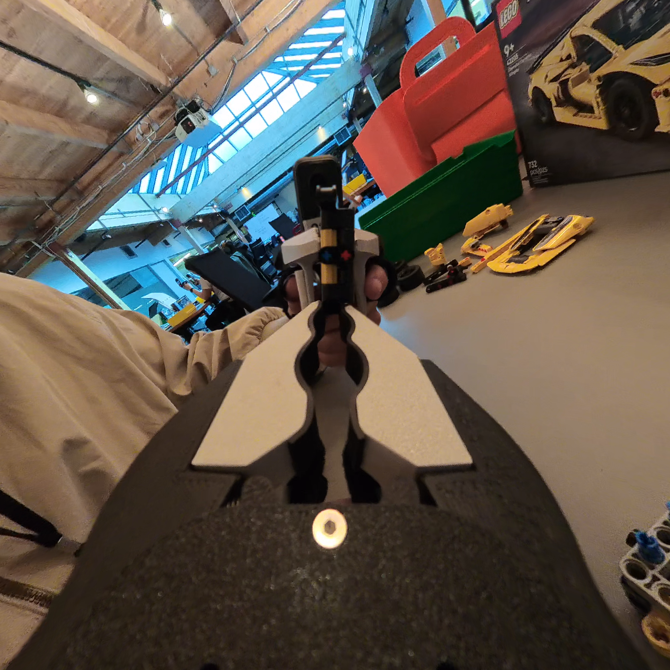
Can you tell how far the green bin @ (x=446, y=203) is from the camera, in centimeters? 49.8 centimeters or so.
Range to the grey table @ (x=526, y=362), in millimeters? It's about 221 millimeters away.
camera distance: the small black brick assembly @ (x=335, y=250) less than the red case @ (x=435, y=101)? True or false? True
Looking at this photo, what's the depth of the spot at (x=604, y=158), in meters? Estimated at 0.359 meters.
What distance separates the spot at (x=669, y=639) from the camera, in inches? It's roughly 3.5 inches from the lens.
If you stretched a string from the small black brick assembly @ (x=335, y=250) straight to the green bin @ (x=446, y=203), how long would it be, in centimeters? I'd say 45.8 centimeters.
